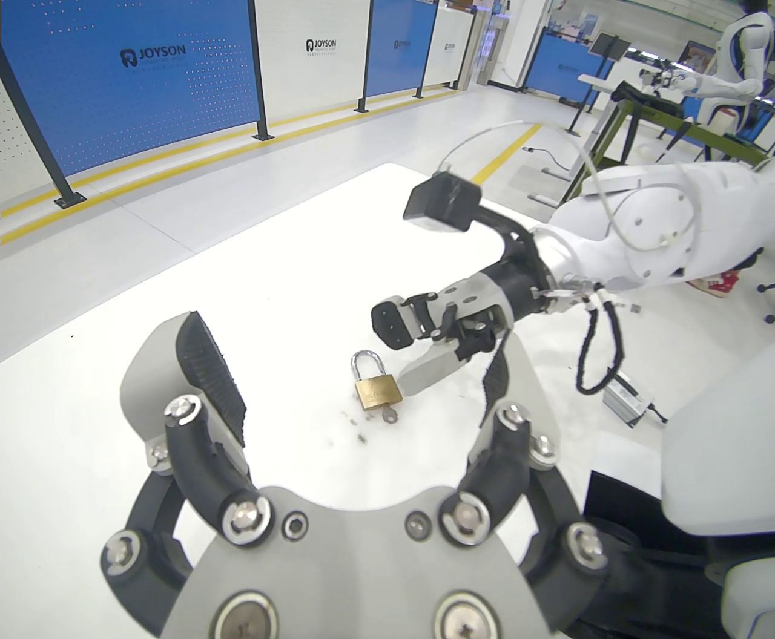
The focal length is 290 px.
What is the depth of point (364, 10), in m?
2.660
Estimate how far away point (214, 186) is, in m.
1.782
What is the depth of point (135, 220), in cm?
147.0
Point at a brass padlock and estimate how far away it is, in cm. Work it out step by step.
Pixel: (378, 391)
Edges: (361, 350), (390, 423)
Size in pixels = √((390 - 361)² + (423 - 350)²) = 79 px
Physical size ≈ 9.5 cm
Distance from the camera = focal length · physical size / size in pixels = 290 · 9.5 / 79 = 34.9 cm
